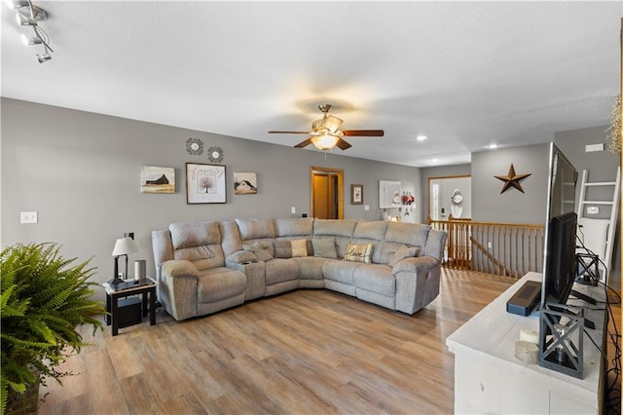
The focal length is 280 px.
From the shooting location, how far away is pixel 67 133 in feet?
10.5

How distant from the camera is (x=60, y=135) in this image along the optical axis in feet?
10.4

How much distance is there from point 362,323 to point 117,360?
7.59 ft

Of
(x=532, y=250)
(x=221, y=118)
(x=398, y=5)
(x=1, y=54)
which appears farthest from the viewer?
(x=532, y=250)

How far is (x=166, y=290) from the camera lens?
320 centimetres

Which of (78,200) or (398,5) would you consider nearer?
(398,5)

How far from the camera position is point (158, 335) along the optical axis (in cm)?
283

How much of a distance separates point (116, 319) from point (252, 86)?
8.99ft

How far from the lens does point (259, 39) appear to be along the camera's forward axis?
1.88m

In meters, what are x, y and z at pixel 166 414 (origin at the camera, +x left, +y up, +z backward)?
(0.92, -1.31, -1.76)

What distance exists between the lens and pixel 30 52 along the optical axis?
6.64 ft

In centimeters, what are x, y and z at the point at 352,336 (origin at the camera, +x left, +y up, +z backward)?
(-41, -128, -276)

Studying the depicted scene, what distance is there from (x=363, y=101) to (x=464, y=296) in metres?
2.98

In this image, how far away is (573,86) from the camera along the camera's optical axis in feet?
8.73

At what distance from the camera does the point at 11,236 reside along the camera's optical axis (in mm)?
2904

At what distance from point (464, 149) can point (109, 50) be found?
20.1ft

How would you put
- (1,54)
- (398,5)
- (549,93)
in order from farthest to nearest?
(549,93) > (1,54) > (398,5)

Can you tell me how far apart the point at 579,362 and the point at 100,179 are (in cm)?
437

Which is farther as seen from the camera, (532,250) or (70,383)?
(532,250)

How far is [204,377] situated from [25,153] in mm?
3039

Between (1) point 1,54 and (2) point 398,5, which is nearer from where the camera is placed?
(2) point 398,5

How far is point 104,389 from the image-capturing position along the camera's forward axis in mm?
2004

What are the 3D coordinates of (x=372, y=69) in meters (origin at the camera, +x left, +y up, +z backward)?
(-0.51, 1.15, -2.31)
